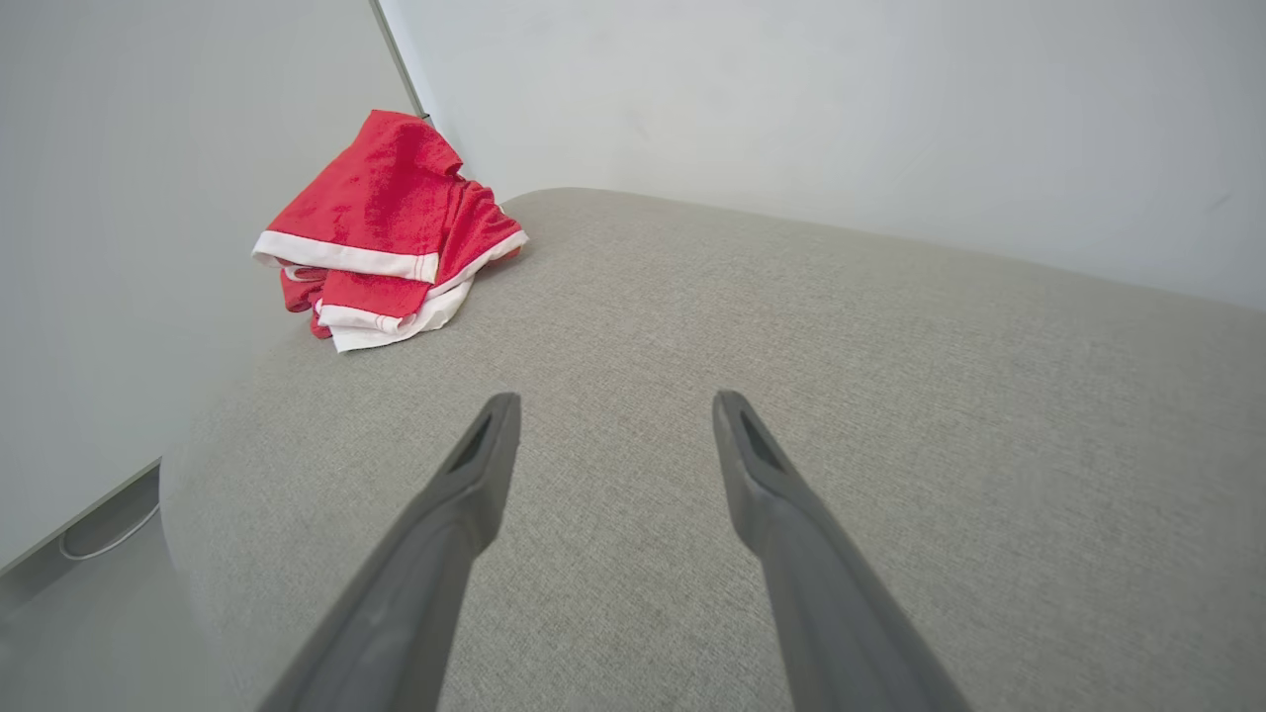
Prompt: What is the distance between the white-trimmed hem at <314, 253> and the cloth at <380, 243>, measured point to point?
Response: 5 centimeters

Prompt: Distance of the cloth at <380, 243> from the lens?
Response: 38 centimeters

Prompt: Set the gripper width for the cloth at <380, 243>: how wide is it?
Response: 17 centimeters

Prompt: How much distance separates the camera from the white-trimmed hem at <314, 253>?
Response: 38 centimeters

